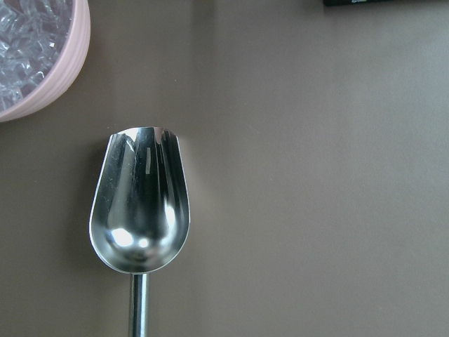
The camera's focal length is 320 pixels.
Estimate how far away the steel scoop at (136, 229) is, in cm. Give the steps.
True span ≈ 9.7 cm
Endpoints: (89, 219), (185, 241)
Apparent span = √((185 − 89)² + (241 − 219)²) = 98 px
Distance from the camera = focal length × true span / apparent span = 320 × 9.7 / 98 = 31.7 cm
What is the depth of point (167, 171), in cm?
33.3
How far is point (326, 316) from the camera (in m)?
0.345
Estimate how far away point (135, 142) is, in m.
0.339
